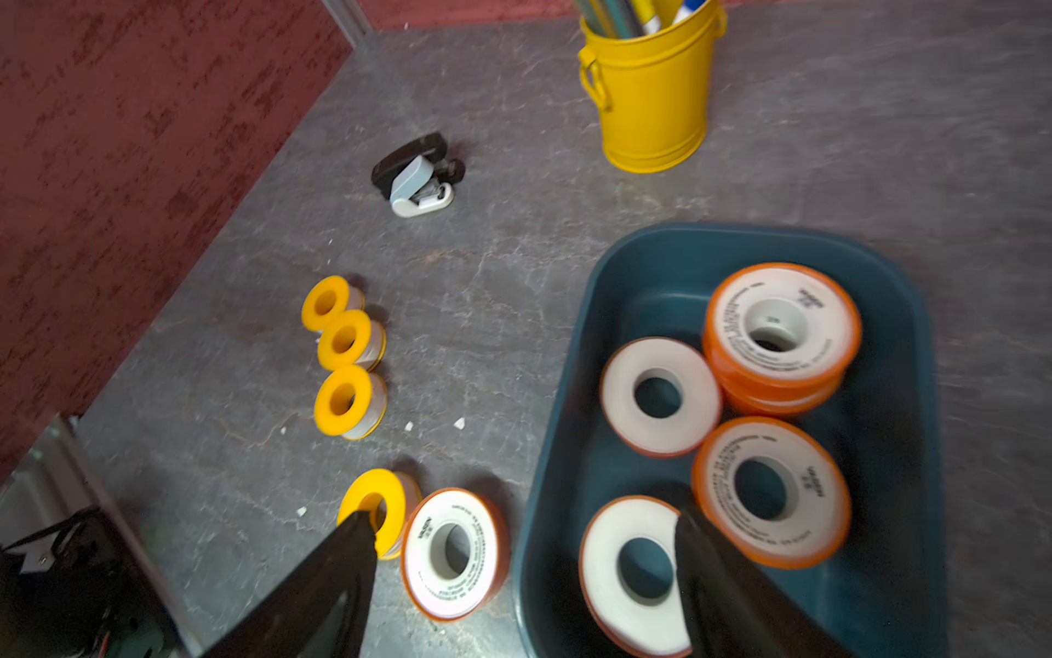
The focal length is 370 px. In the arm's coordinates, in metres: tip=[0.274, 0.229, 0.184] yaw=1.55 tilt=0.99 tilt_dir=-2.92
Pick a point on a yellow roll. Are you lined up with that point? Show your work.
Yellow roll: pixel (389, 487)
Going straight down, the gripper lands at: (605, 532)
Error right in the picture ~ -0.157 m
Error up in the picture ~ 0.026 m
Picture right, in the arm's axes = (cos(yaw), sin(yaw)) = (cos(1.55), sin(1.55)) = (0.021, 1.000)
Picture up, in the arm's axes = (-sin(yaw), cos(yaw)) = (-1.000, 0.021)
Move = error right * picture right + error up * picture up = -0.157 * (0.021, 1.000) + 0.026 * (-1.000, 0.021) = (-0.029, -0.156) m
Goal = tip + move = (0.274, 0.229) + (-0.029, -0.156) = (0.245, 0.073) m
Length of the move = sqrt((-0.029)**2 + (-0.156)**2) = 0.159 m
Lined up (within 0.02 m)? 0.159 >= 0.02, so no
